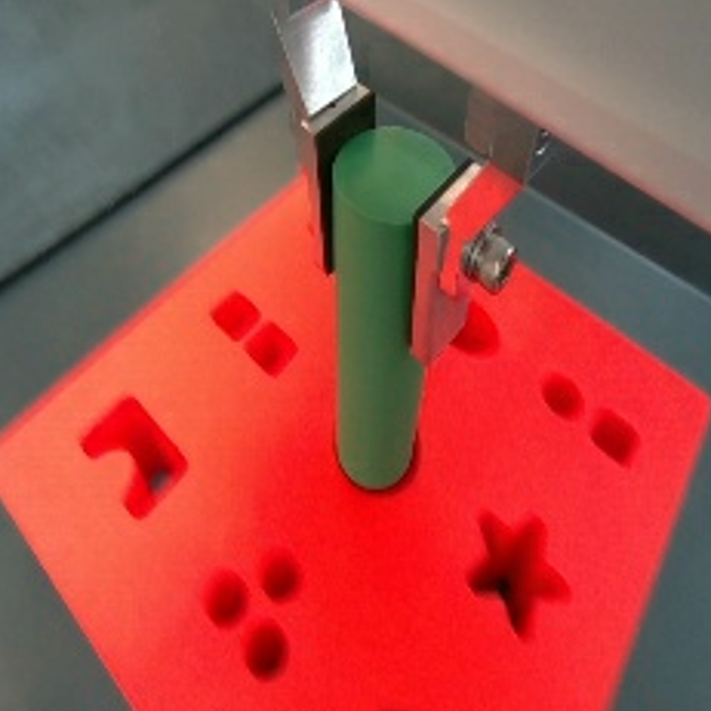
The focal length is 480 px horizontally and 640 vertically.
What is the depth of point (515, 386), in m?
0.218
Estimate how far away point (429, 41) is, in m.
0.086
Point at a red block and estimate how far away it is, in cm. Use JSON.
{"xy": [263, 617], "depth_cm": 16.9}
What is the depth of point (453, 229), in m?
0.109
